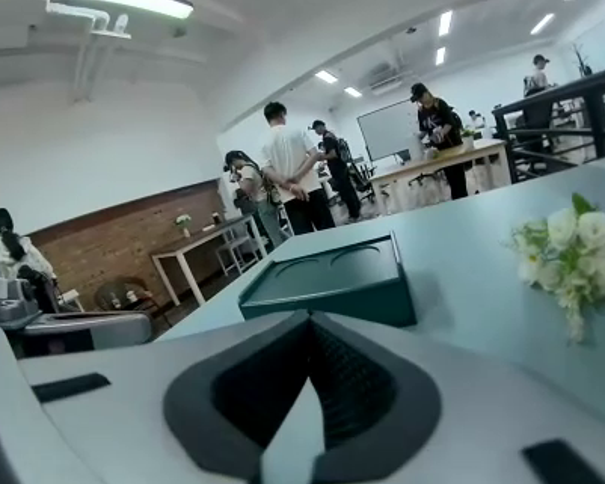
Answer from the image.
Point to any box, then give the depth in feet. If something is missing from the image, reply "n/a".
column 329, row 281, 1 foot
Let me know the depth of pixel column 192, row 142. No need to be exact.
10 feet
Let me know the depth of pixel column 361, row 121. No need to be exact.
12 feet
